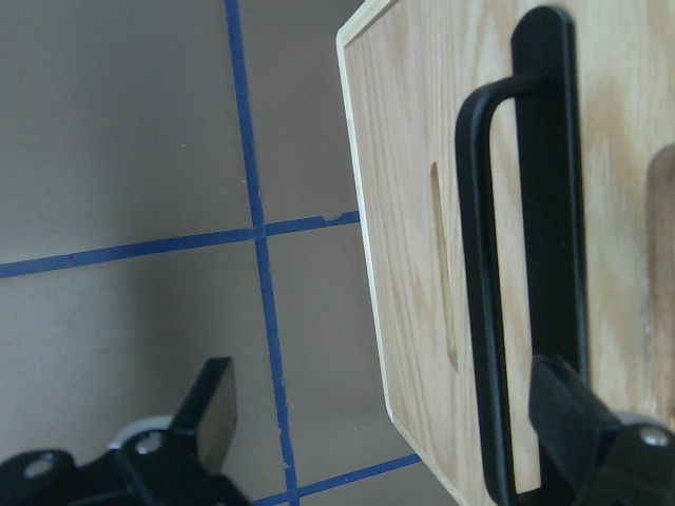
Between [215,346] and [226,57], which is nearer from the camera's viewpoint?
[226,57]

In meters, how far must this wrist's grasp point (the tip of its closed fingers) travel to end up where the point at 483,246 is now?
0.053

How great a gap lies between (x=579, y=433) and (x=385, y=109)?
244mm

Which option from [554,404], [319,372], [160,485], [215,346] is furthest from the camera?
[319,372]

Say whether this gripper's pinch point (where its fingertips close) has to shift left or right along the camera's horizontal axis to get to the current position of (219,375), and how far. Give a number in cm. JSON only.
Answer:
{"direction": "left", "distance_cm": 4.5}

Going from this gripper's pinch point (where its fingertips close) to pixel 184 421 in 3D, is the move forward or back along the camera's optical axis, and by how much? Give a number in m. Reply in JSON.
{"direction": "back", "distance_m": 0.048}

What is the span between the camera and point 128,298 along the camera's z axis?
362 millimetres

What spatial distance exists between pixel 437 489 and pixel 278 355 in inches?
8.11

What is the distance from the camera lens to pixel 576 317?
166 mm

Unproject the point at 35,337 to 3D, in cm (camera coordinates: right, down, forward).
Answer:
(-22.0, 6.1, 34.9)

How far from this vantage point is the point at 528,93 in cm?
16.2

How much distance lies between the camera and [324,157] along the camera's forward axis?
1.272 ft

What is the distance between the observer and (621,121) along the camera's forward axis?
0.143m

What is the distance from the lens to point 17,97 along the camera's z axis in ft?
1.067

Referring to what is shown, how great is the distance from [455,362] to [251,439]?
0.201m

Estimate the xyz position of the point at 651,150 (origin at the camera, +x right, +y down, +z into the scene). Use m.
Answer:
(0.085, -0.028, 0.137)

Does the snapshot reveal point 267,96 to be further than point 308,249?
No

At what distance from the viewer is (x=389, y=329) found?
1.270 ft

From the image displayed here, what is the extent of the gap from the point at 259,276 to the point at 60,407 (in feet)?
0.565

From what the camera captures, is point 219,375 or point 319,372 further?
point 319,372

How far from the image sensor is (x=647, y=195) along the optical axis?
0.140 m

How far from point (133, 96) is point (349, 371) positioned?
27.0cm

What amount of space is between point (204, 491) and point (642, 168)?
138mm

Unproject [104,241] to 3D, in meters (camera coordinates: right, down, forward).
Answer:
(-0.172, -0.007, 0.352)

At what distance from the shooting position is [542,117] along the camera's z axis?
0.165m

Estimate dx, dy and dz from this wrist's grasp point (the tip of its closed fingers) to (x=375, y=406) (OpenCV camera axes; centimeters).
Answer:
(1.5, 9.7, 27.2)

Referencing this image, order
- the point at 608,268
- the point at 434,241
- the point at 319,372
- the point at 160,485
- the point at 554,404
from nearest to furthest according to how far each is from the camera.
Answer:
the point at 160,485 → the point at 554,404 → the point at 608,268 → the point at 434,241 → the point at 319,372
